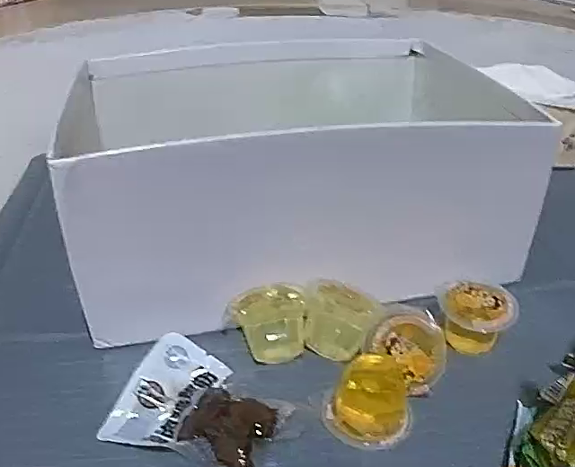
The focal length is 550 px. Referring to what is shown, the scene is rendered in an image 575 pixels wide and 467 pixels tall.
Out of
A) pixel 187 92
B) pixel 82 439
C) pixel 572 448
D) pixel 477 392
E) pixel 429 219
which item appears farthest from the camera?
pixel 187 92

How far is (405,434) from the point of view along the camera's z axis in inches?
10.11

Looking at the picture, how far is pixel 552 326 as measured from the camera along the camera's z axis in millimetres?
325

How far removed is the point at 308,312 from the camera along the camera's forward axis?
11.77 inches

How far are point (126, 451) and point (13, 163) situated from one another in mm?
461

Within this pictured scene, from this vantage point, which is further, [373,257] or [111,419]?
[373,257]

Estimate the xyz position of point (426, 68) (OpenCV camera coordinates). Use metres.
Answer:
(0.120, -0.148, 0.463)

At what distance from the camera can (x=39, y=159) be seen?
0.544 m

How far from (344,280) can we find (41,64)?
0.428 m

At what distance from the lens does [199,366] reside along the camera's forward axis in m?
0.282

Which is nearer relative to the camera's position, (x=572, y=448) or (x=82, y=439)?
(x=572, y=448)

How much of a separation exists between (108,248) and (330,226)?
11.7 cm

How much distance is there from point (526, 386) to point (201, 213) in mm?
201

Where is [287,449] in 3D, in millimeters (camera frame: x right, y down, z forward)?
(-1, 103, 250)

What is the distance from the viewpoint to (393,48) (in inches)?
18.25

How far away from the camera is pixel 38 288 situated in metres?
0.353

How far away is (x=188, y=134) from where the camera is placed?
45.9 centimetres

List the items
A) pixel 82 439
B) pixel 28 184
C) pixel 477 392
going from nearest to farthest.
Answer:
1. pixel 82 439
2. pixel 477 392
3. pixel 28 184

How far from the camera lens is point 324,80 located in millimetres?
464

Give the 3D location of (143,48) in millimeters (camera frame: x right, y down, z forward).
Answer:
(-153, -200, 553)

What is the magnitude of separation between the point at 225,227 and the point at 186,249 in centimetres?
2.3

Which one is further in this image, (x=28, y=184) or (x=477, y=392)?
(x=28, y=184)

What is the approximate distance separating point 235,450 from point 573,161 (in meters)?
0.470
